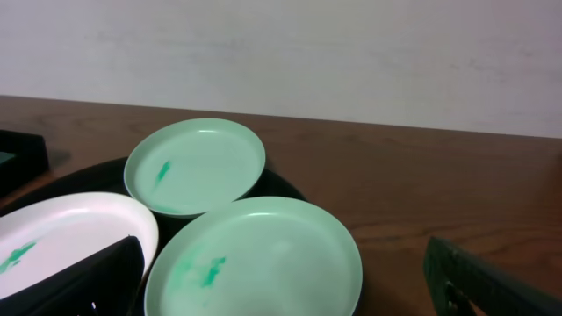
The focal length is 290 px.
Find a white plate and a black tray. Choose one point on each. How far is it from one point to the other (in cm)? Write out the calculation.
White plate: at (262, 259), depth ≈ 28.1 cm
Black tray: at (98, 178), depth ≈ 38.0 cm
Gap in the image plane ≈ 23.7 cm
Depth gap = 38.0 − 28.1 = 9.9 cm
Total distance = √(gap in the image plane² + depth gap²) = √(23.7² + 9.9²) = 25.7 cm
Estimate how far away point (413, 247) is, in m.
0.32
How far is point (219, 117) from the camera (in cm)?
60.0
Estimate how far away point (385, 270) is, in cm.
29.0
